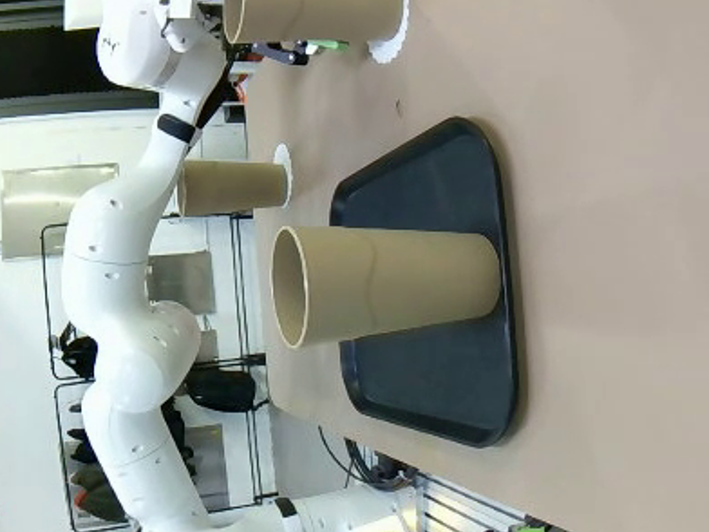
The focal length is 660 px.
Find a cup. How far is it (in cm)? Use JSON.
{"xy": [348, 283], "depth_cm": 42.9}
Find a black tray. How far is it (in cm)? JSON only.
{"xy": [444, 379], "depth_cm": 58.2}
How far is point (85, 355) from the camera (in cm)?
386.1
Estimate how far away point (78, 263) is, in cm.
68.9
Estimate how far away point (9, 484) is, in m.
3.853
